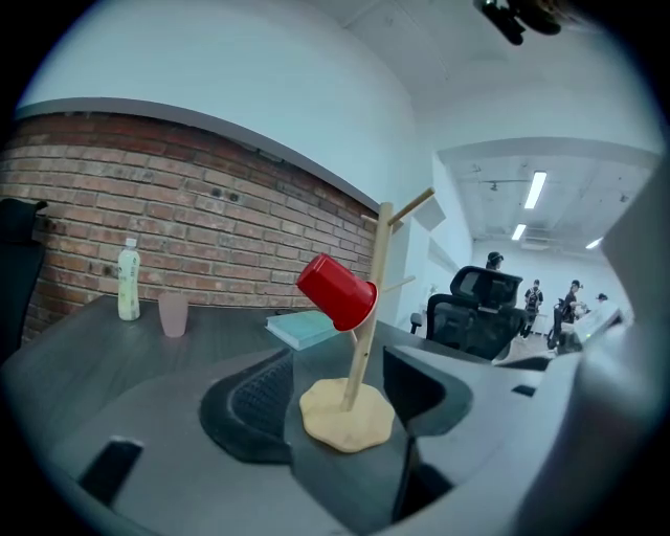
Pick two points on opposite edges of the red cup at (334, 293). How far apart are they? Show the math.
Real span ≈ 5.2 cm
Opposite edges: (320, 308), (353, 275)
Span in pixels = √((353 − 320)² + (308 − 275)²) = 47 px
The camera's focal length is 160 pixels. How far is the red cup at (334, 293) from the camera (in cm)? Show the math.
Depth = focal length × real span ÷ span in pixels = 160 × 5.2 ÷ 47 = 17.7 cm
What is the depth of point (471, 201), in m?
2.852
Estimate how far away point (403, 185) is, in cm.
106.4
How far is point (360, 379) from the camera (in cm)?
21.0
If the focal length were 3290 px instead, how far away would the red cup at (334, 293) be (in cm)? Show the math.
Depth = focal length × real span ÷ span in pixels = 3290 × 5.2 ÷ 47 = 364.0 cm
